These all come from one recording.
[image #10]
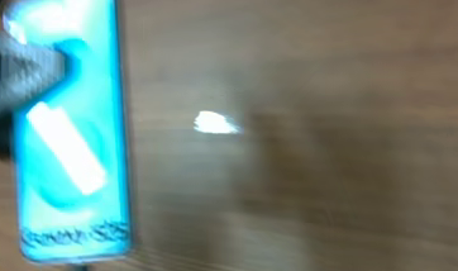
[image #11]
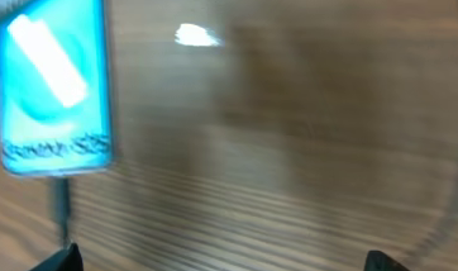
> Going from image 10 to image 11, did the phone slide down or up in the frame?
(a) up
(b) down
a
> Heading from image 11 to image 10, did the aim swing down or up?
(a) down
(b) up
b
